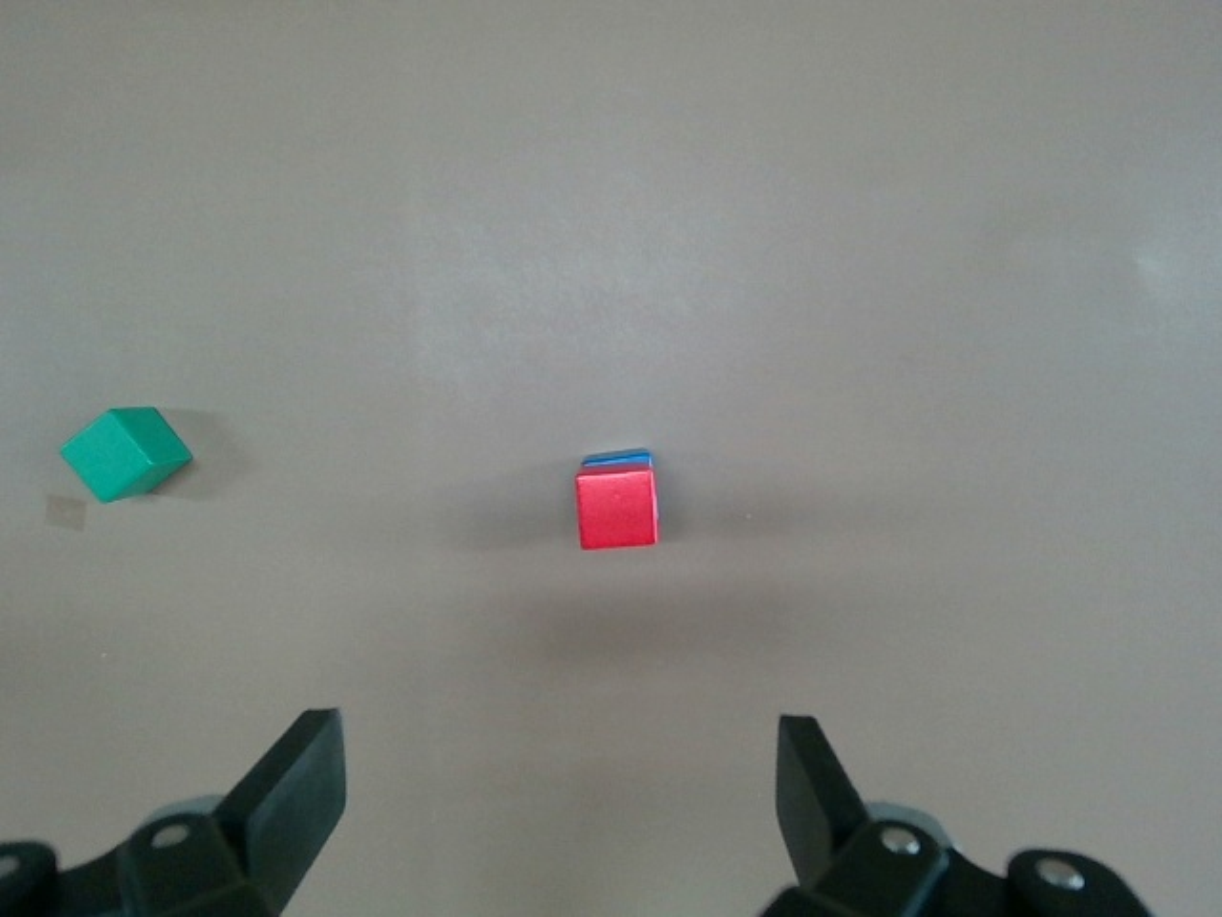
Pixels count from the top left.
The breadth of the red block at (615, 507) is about 4.9 cm.
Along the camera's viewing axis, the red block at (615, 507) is 46.6 cm out.
